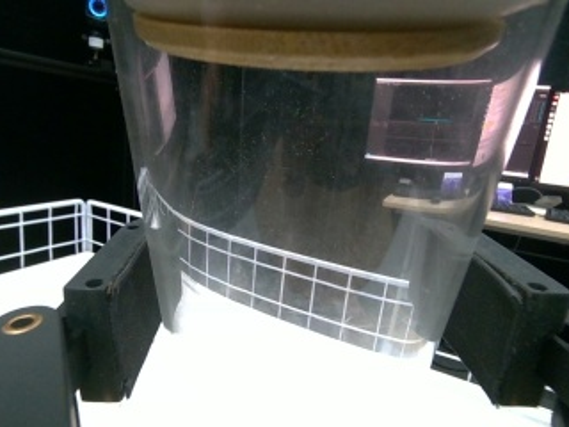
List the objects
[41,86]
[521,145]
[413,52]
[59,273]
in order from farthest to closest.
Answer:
1. [521,145]
2. [41,86]
3. [59,273]
4. [413,52]

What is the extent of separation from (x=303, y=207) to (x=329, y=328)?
0.073ft

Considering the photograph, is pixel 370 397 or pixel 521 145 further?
pixel 521 145

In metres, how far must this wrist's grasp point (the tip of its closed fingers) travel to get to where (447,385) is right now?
0.17

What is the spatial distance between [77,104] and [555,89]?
1.68m

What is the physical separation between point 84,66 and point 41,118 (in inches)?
8.19

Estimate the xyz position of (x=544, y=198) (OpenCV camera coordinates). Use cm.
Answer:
(103.0, -6.0, 159.1)

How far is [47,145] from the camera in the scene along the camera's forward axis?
1046 mm

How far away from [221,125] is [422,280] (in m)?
0.04

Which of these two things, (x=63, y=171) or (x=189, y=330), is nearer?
(x=189, y=330)

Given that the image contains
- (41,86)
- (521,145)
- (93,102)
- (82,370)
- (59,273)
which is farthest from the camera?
(521,145)

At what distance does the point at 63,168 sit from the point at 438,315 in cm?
125.0

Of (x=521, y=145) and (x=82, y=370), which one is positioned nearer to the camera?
(x=82, y=370)

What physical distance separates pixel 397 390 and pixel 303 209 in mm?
42

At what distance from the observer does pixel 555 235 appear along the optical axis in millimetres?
1209

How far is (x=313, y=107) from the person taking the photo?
4.7 cm

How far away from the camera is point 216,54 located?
0.148 ft

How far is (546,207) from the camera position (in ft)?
5.26

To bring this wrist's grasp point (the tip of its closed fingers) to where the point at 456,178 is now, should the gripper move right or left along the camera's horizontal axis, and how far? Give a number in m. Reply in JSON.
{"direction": "right", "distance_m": 0.022}

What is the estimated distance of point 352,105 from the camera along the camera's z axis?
0.05 metres

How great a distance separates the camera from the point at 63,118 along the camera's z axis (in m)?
1.08

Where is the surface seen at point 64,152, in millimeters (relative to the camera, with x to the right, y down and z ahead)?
(-649, -181, 1098)

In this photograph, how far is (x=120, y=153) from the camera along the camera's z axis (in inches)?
50.85

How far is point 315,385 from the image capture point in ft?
0.22

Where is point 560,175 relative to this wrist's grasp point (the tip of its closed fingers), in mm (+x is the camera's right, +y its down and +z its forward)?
(1037, -151, 1401)

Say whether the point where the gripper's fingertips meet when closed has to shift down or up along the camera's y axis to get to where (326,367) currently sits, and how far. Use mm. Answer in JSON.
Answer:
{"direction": "down", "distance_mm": 20}

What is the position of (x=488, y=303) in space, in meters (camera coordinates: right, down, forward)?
(0.039, 0.018, 0.077)
